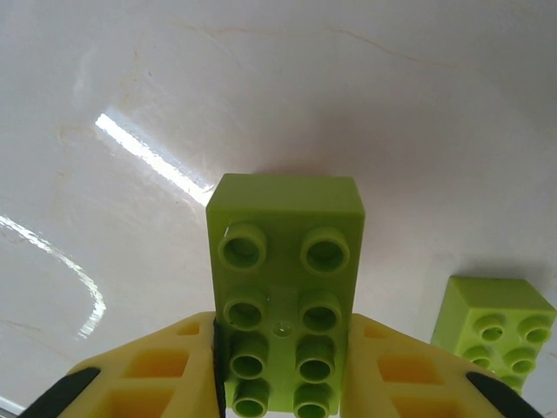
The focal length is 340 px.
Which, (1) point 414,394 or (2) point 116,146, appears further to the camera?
(2) point 116,146

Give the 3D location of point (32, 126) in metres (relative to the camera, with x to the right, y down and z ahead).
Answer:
(-0.087, -0.029, 0.121)

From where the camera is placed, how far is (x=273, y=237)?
0.073m

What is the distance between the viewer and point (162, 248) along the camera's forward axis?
142 millimetres

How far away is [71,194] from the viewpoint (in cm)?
13.2

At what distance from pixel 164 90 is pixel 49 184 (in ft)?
0.201

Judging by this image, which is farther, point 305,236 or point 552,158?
point 552,158

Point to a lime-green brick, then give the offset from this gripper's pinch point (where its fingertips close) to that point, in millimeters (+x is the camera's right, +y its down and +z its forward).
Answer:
(285, 252), offset (0, -24, -19)

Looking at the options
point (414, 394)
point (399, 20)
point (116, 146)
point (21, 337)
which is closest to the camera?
point (414, 394)

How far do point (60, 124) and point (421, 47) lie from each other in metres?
0.124

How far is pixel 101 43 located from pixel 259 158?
0.205 ft

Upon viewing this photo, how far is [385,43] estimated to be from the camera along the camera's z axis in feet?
0.343

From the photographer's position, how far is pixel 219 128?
118 mm

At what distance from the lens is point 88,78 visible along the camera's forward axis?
0.370 ft

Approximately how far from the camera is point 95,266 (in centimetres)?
14.7

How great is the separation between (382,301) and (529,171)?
0.245ft

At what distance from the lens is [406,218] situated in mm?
130

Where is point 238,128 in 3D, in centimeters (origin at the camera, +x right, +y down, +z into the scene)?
(-1.3, -2.8, 11.8)
